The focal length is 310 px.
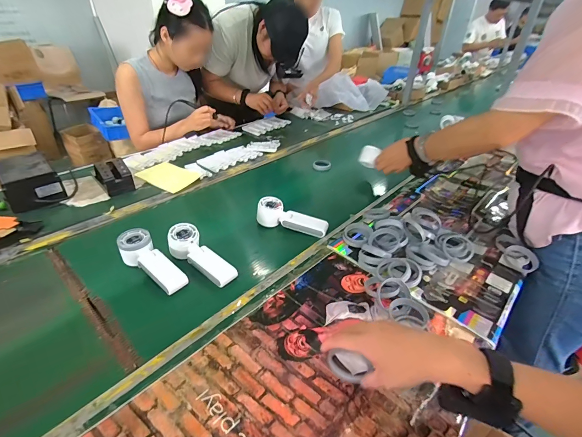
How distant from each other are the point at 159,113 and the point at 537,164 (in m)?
1.149

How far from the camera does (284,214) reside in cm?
72.0

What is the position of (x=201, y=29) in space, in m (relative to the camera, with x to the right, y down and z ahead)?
(-0.290, -0.612, 1.010)

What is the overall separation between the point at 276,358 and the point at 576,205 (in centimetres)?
59.1

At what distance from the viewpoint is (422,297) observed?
54.5cm

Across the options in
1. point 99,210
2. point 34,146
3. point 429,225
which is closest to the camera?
point 429,225

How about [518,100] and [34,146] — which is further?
[34,146]

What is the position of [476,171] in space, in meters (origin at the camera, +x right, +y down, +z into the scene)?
(0.574, -0.147, 0.963)

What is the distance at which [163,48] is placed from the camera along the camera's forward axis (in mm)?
1054

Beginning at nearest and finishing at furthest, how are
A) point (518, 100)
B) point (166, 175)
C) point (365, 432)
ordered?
point (365, 432) < point (518, 100) < point (166, 175)

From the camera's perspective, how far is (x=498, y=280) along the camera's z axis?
0.584 m

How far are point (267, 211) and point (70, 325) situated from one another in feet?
1.363

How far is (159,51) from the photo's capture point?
1.077 meters

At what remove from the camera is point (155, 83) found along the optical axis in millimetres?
1116

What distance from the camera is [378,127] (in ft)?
5.579

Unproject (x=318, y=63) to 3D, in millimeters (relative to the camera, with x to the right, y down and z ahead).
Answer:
(134, -761, 1531)

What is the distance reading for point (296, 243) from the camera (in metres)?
0.734

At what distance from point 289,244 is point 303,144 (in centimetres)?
53.8

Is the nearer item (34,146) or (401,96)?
(401,96)

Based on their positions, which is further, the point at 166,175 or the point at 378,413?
the point at 166,175

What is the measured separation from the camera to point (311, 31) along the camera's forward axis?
1.471 metres

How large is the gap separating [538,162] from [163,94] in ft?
3.788

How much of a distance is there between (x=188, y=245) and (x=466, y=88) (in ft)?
7.346
